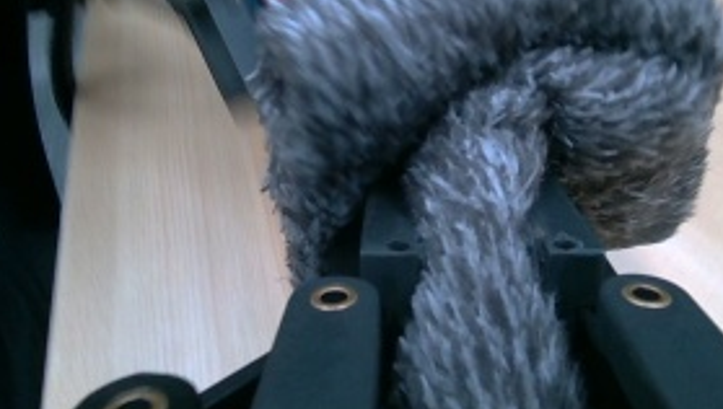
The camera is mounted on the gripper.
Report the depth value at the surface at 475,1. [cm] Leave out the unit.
7.7
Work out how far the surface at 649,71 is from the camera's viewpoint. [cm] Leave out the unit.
8.2
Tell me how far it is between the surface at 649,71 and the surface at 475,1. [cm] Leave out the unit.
3.0
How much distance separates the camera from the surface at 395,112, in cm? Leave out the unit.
7.9
